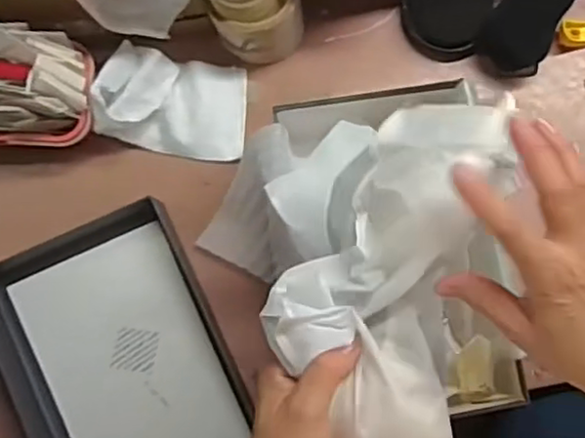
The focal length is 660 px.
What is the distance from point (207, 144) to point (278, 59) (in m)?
0.12

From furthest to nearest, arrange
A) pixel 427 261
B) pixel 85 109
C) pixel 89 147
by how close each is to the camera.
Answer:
pixel 89 147, pixel 85 109, pixel 427 261

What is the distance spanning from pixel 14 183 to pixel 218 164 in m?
0.20

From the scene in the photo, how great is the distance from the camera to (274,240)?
653mm

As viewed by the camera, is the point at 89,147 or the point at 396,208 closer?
the point at 396,208

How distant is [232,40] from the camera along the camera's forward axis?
65.2cm

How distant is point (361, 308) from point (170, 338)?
1.027ft

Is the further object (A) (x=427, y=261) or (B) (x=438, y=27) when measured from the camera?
(B) (x=438, y=27)

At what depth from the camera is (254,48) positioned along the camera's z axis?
2.153 feet

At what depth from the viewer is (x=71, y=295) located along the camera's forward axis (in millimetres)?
685

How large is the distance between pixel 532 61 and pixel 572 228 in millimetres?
364

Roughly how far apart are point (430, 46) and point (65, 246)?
416 millimetres

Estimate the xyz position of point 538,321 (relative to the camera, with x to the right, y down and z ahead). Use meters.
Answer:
(0.137, 0.057, 0.349)

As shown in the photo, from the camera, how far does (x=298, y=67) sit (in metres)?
0.70

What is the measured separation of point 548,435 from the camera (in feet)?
1.94

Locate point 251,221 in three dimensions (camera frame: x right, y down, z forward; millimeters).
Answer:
(-36, 3, 655)

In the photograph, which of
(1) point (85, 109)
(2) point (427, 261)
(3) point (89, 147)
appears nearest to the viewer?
(2) point (427, 261)

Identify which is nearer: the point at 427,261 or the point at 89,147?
the point at 427,261

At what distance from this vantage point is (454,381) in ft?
1.84

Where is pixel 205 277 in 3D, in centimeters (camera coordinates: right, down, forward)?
(-8.1, 5.7, 66.6)

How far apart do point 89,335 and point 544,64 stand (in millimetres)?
535

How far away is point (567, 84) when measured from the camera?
667mm

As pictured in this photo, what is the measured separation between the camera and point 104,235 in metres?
0.67
